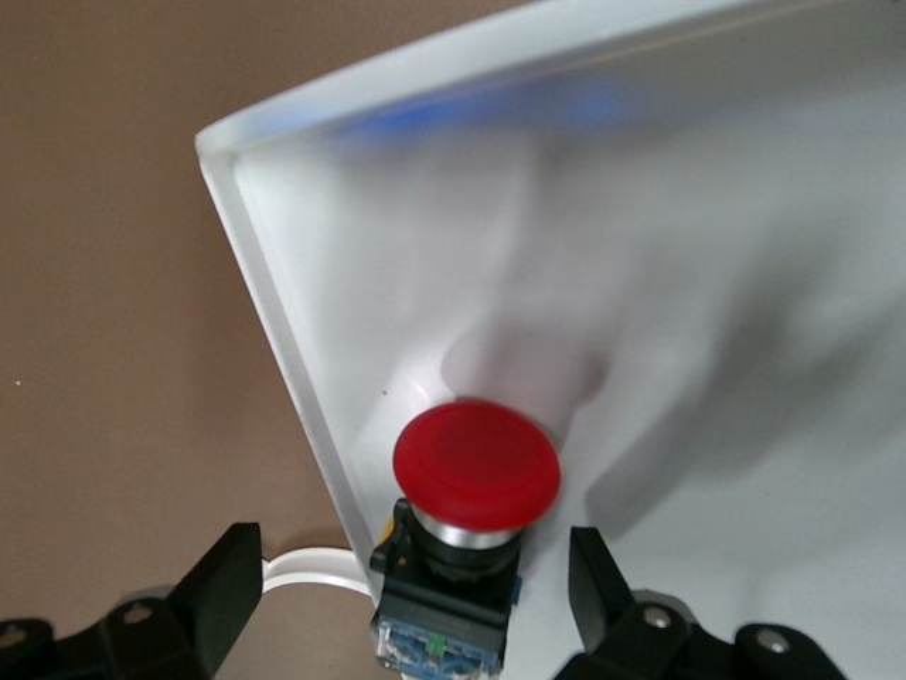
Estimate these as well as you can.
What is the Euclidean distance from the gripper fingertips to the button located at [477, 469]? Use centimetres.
4.6 centimetres in a straight line.
